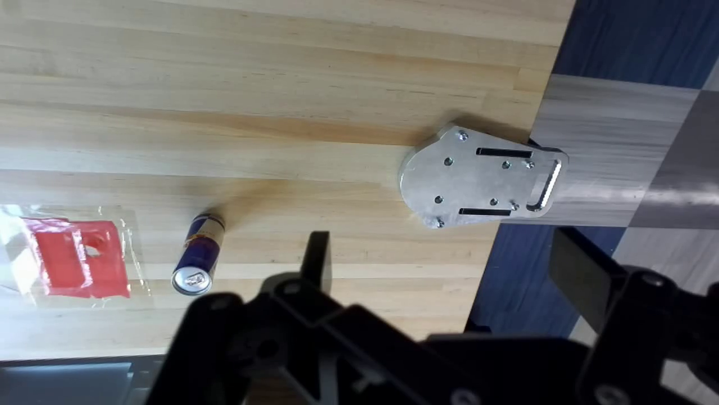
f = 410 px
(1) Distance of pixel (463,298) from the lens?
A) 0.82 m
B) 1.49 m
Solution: A) 0.82 m
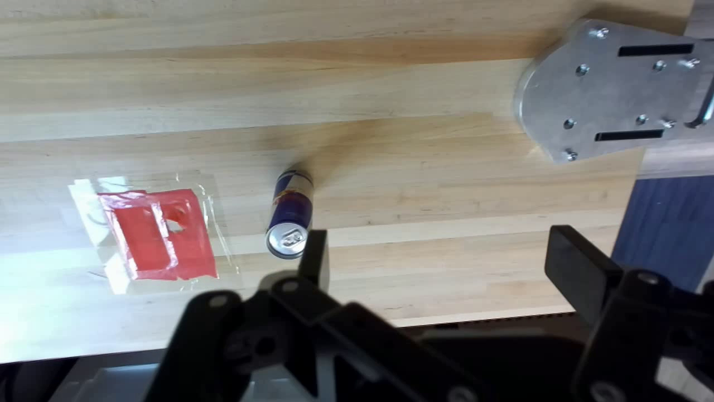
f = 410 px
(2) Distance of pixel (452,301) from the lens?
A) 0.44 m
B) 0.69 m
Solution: B) 0.69 m
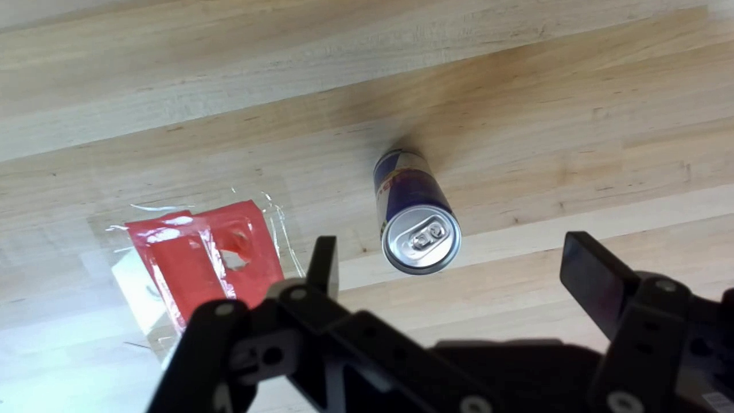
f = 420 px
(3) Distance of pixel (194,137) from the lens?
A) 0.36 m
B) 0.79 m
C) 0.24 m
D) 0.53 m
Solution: A) 0.36 m
